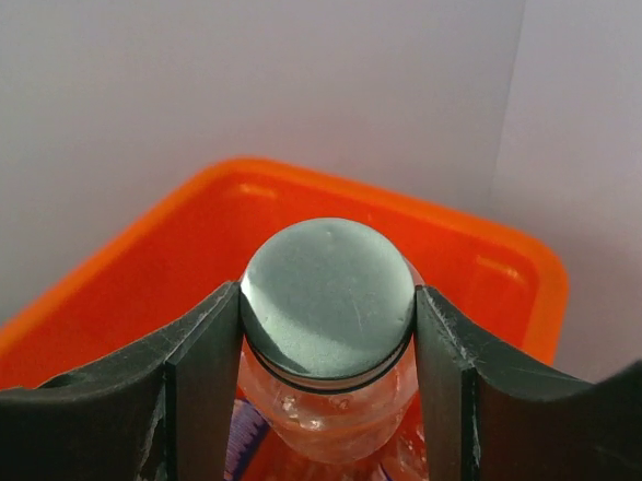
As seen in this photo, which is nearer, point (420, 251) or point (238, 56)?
point (420, 251)

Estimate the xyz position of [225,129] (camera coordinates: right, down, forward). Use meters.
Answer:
(-0.091, -0.107, 0.465)

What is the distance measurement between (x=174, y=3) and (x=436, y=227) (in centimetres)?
27.6

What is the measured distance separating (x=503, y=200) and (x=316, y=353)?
0.520m

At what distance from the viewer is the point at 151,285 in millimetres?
373

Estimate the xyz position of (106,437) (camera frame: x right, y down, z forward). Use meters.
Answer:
(-0.028, 0.025, 0.063)

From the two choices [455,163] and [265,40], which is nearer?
[265,40]

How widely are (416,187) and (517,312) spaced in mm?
285

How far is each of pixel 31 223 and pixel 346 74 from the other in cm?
33.6

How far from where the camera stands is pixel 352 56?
17.83 inches

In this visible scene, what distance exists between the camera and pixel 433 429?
4.19 inches

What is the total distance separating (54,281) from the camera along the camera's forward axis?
20.38 inches

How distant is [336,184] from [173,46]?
182mm

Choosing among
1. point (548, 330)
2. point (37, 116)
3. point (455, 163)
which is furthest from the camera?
point (455, 163)

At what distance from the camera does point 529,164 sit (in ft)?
1.704

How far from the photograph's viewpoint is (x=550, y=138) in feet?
1.552

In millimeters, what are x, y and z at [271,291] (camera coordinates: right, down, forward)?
(-14, 15, 140)

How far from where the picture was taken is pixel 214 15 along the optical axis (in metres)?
0.400

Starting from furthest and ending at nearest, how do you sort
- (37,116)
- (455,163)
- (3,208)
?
(455,163) → (3,208) → (37,116)

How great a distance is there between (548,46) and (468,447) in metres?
0.467

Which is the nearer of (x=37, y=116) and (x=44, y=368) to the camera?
(x=44, y=368)

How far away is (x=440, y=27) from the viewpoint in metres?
0.457

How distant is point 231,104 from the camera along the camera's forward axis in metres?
0.451
